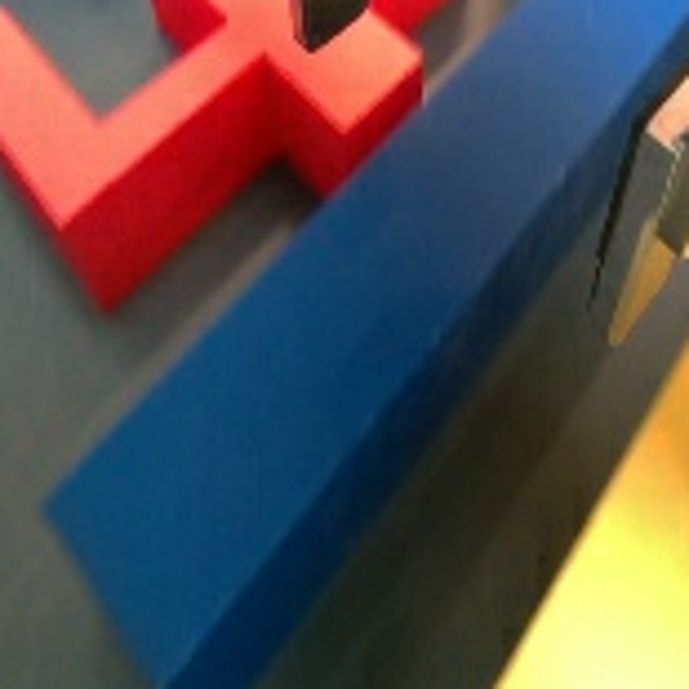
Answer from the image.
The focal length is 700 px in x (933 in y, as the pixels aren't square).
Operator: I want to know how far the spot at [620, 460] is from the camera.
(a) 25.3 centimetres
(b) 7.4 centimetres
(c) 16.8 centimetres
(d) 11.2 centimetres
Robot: (c)
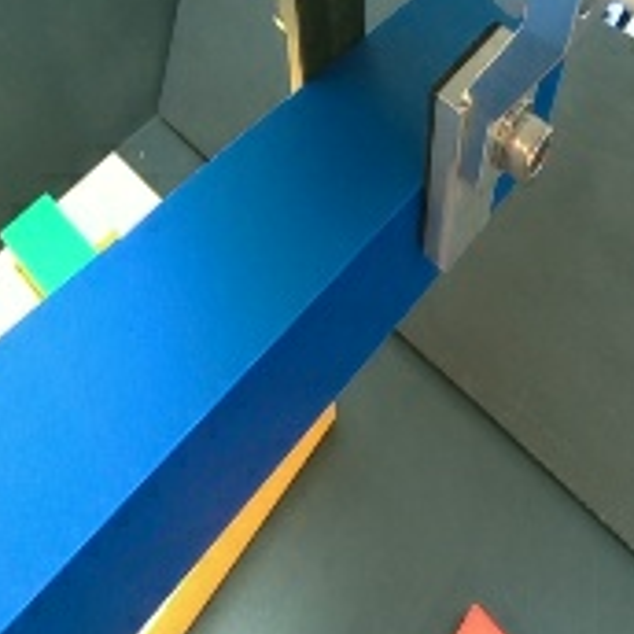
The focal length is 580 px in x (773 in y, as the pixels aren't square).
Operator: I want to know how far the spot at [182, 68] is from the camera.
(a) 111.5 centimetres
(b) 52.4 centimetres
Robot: (b)
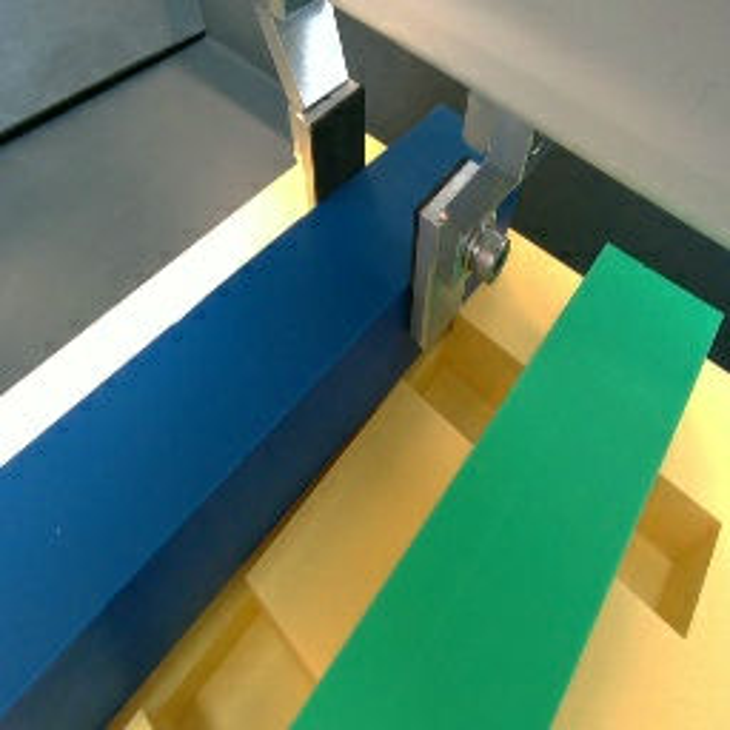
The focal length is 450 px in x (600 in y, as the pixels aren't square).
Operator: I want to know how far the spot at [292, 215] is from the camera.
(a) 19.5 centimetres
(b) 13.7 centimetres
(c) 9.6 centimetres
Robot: (a)
